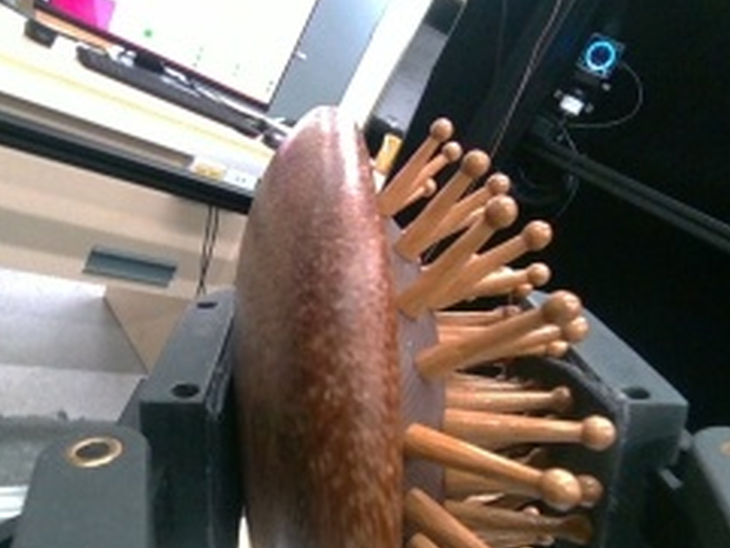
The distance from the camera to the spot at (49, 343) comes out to 5 ft.
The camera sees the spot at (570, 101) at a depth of 5 ft.
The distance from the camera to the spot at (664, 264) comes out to 4 ft.
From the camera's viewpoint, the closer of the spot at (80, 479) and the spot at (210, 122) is the spot at (80, 479).
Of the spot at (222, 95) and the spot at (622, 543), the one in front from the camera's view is the spot at (622, 543).
